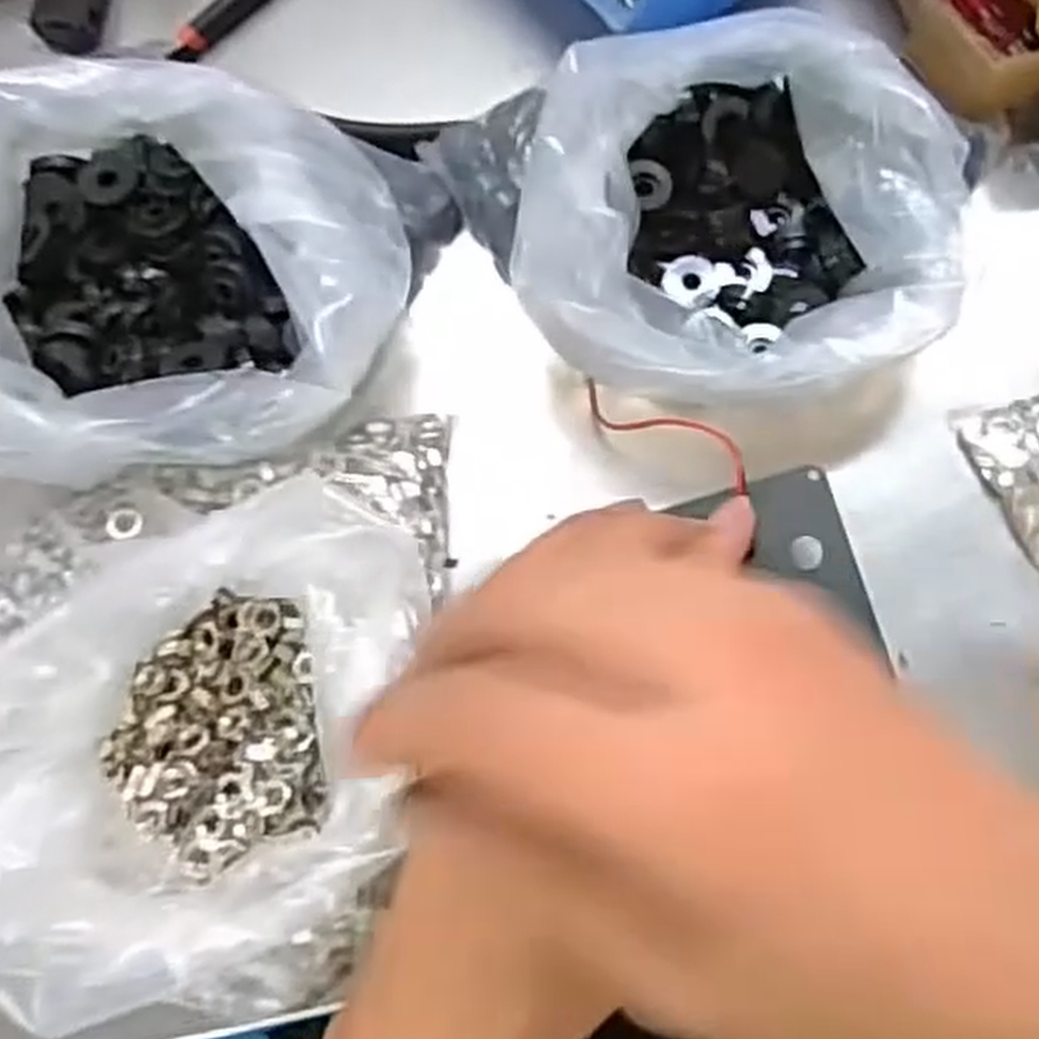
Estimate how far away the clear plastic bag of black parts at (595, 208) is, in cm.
33.9
